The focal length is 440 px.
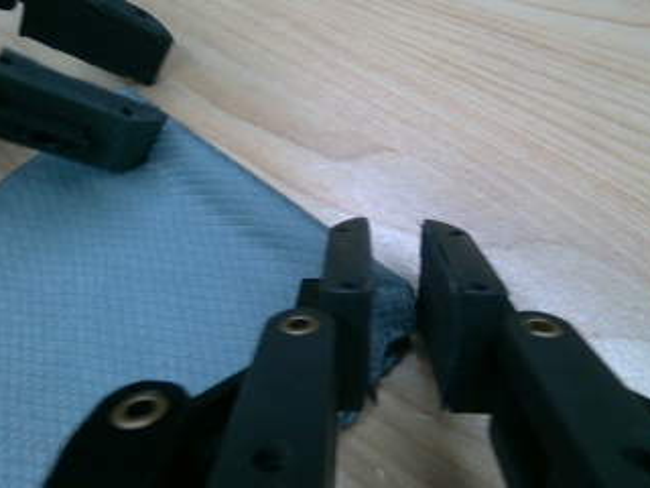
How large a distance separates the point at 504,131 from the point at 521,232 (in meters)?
0.035

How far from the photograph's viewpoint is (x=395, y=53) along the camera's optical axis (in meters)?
0.153

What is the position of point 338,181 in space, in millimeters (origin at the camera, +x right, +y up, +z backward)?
(4, 18, -131)

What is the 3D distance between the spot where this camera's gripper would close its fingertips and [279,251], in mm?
29

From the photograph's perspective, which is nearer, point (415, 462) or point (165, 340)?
point (415, 462)

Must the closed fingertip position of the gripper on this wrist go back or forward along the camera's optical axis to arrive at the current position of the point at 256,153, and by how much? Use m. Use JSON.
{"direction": "forward", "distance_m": 0.030}

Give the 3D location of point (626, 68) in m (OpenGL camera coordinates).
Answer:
(0.096, 0.056, -0.133)

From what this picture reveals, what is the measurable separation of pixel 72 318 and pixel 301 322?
0.276 feet

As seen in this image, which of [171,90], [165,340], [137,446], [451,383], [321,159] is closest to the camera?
[137,446]

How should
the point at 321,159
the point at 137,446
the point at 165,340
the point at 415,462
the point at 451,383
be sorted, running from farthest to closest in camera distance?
the point at 321,159
the point at 165,340
the point at 415,462
the point at 451,383
the point at 137,446

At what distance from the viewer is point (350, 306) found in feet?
0.225

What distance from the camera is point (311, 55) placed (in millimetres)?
158

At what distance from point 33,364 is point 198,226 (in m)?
0.054

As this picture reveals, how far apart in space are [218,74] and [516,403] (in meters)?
0.146

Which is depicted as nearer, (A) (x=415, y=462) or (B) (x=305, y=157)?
(A) (x=415, y=462)

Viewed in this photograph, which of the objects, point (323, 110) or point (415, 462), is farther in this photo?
point (323, 110)

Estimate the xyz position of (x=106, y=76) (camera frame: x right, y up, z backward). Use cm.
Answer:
(-8.1, 6.3, -17.1)

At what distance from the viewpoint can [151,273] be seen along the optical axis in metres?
0.124

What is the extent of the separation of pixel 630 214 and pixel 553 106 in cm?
4.1

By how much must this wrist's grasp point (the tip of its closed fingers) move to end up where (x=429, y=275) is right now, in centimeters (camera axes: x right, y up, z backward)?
(0.3, 0.0, 2.6)

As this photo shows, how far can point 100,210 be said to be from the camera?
0.449 ft

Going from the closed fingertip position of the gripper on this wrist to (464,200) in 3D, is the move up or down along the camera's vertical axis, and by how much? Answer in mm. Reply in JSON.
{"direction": "up", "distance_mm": 19}

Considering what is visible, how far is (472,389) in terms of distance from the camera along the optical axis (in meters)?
0.072

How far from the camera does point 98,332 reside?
11.9cm

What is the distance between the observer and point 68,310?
4.87 inches

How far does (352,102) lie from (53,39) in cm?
9.7

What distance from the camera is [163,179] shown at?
0.452ft
